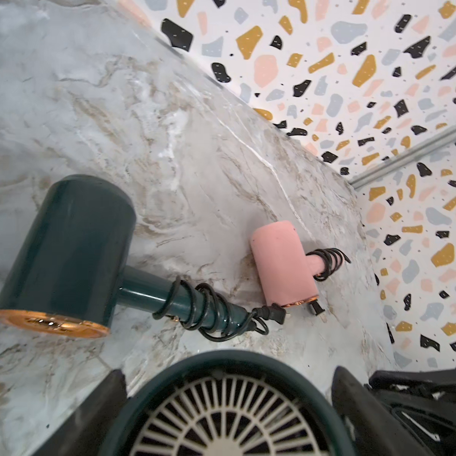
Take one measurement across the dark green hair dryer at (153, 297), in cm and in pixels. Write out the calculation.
True size ~ 21.6 cm
Edges: (26, 238), (234, 336)
Apparent size = sqrt((234 - 26)**2 + (336 - 238)**2) = 230 px
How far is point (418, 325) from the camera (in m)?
0.67
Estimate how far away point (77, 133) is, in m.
0.28
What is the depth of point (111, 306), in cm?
19.9
